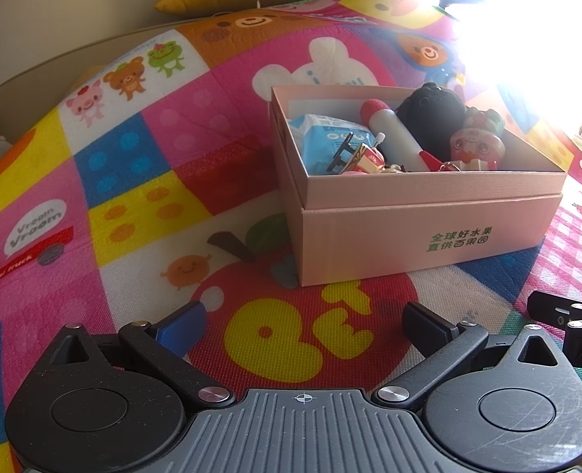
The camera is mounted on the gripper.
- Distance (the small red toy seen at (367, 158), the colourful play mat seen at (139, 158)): 24 centimetres.
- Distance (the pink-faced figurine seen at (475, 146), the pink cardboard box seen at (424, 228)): 11 centimetres.
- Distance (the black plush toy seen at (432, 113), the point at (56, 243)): 35 centimetres.
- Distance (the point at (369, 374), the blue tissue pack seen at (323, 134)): 17 centimetres.
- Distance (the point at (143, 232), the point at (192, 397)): 19 centimetres.
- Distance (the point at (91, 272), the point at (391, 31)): 48 centimetres.
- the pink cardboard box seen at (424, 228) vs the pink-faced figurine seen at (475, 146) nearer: The pink cardboard box.
